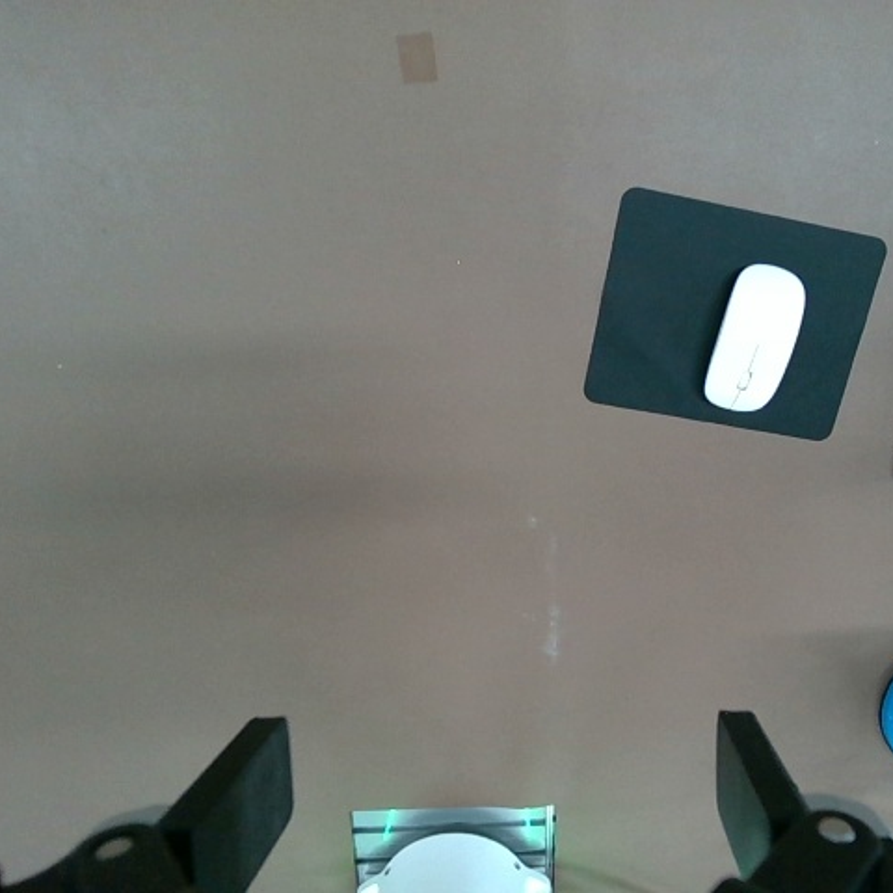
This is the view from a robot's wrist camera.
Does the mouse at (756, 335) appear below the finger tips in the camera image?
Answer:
no
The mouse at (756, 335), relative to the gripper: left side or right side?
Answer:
right
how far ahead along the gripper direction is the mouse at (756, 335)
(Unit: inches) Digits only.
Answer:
15.3
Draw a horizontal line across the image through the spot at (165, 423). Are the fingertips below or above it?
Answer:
below
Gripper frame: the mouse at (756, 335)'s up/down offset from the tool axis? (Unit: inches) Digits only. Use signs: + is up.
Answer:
4.6
